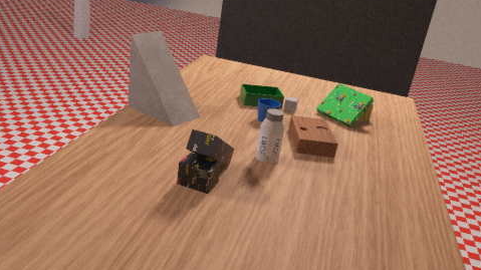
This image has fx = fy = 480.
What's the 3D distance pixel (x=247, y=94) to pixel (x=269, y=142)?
28.9 centimeters
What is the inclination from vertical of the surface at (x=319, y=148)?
0°
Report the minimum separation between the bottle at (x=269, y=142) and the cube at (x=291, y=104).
25.1 centimeters
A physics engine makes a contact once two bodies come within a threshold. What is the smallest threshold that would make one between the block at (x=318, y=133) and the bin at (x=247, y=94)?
11.7 centimeters
